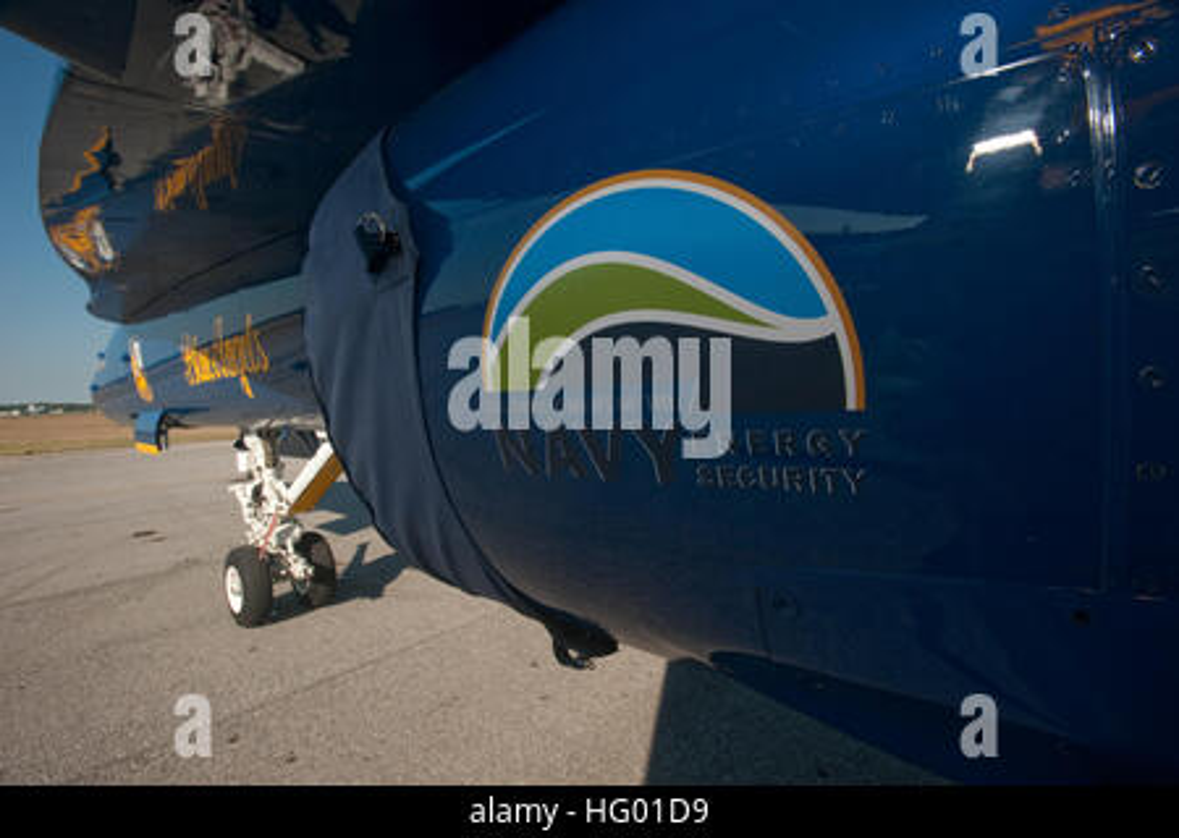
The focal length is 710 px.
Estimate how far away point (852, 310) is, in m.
1.376
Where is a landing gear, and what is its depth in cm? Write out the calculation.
Pixel: (279, 530)
Edges: (258, 624), (279, 436)
Apparent size = sqrt((279 - 258)^2 + (624 - 436)^2) = 189 px
True size: about 130.0 cm
Distance from the camera = focal length * true size / apparent size = 710 * 130.0 / 189 = 488.4 cm
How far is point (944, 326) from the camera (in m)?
1.318
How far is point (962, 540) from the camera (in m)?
1.341
